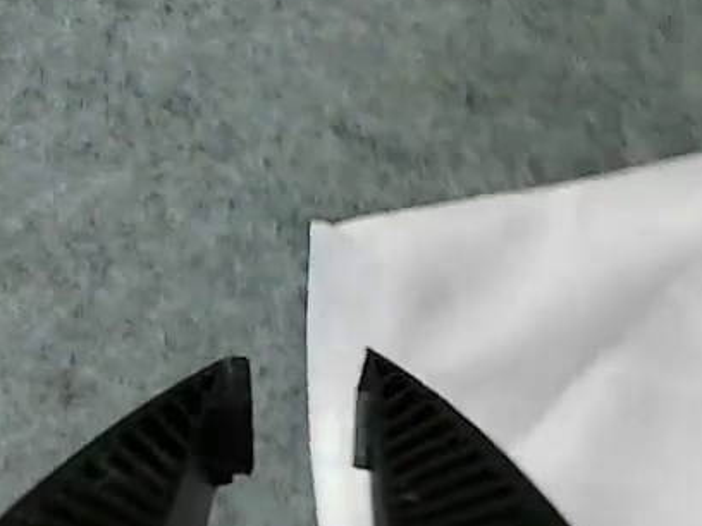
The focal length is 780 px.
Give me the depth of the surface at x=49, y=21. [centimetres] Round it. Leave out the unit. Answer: 21
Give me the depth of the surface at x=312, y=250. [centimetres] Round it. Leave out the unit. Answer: 21
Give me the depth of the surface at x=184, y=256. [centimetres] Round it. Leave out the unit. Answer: 21
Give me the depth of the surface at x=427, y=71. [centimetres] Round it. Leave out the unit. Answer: 22
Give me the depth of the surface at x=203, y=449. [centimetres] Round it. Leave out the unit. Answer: 11
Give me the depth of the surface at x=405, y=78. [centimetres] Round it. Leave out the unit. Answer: 22
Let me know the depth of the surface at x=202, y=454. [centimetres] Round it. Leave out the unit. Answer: 11
